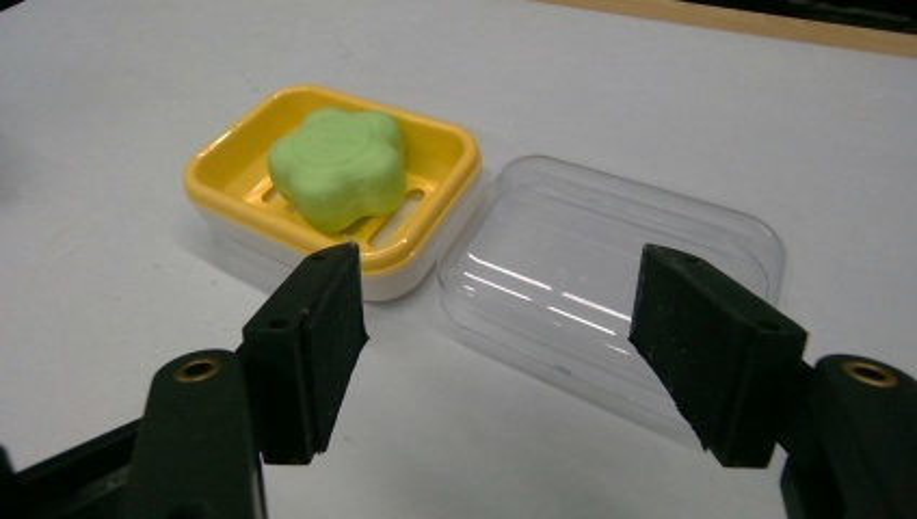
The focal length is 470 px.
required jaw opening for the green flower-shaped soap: 6.0 centimeters
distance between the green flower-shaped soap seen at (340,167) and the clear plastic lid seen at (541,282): 10.2 centimeters
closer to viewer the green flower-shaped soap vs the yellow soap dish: The green flower-shaped soap
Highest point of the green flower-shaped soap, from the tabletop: 4.7 centimeters
